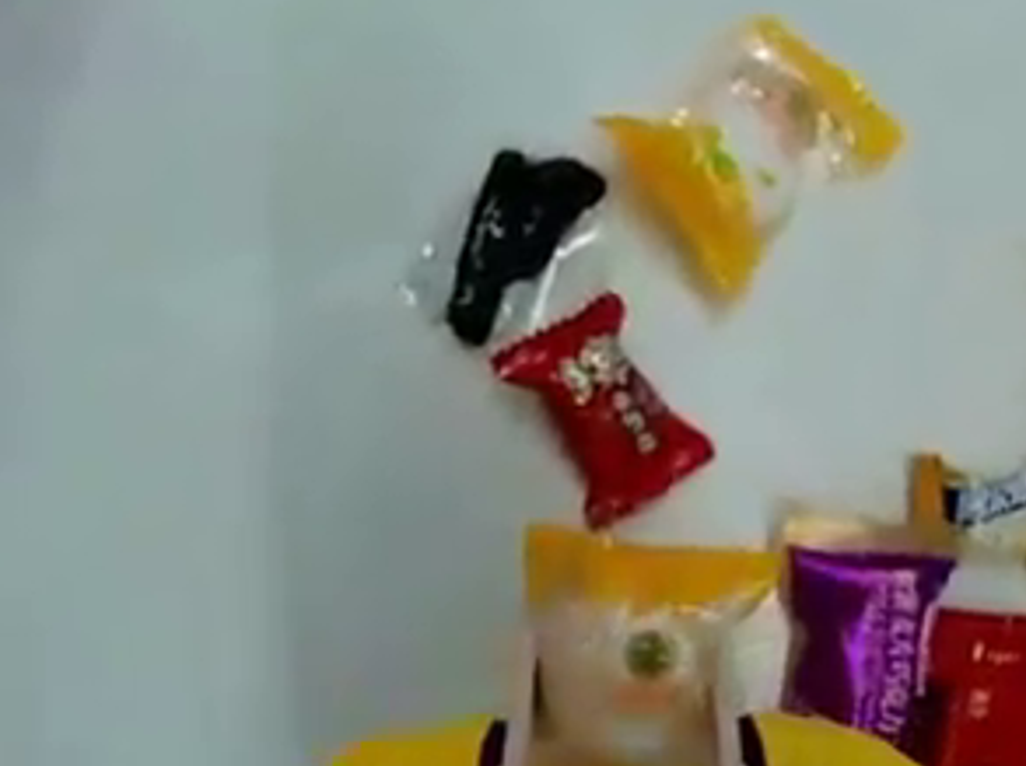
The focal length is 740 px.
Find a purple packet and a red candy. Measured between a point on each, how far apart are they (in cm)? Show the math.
Purple packet: pixel (859, 610), depth ≈ 13.6 cm
Red candy: pixel (632, 445), depth ≈ 15.3 cm
Gap across the image ≈ 5.5 cm
Depth gap = 15.3 - 13.6 = 1.7 cm
Straight-line distance = √(gap across the image² + depth gap²) = √(5.5² + 1.7²) = 5.8 cm
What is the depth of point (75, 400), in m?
0.163
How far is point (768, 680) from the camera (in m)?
0.145
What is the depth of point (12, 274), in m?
0.176
